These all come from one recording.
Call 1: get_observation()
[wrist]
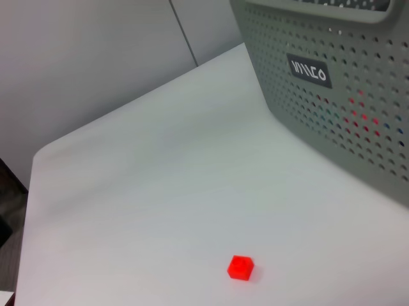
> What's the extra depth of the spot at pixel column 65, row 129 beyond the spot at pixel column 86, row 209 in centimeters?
roughly 22.6 centimetres
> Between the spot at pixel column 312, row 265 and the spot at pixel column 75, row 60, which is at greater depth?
the spot at pixel column 75, row 60
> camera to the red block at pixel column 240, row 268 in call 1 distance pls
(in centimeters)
roughly 30.1 centimetres
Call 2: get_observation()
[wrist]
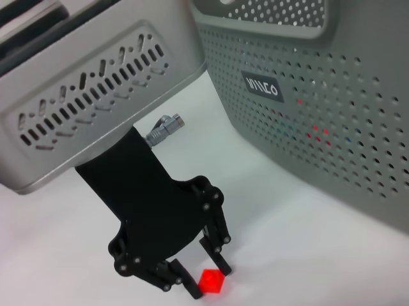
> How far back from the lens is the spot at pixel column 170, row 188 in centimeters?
roughly 22.9 centimetres
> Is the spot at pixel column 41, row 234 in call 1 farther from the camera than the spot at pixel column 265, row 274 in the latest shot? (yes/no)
yes
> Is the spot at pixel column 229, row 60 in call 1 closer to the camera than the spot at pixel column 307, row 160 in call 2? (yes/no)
no
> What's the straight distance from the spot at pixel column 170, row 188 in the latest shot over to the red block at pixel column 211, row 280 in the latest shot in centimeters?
roughly 10.9 centimetres
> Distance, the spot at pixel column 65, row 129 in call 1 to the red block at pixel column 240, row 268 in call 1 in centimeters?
roughly 49.8 centimetres
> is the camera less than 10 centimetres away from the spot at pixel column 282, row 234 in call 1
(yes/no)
no
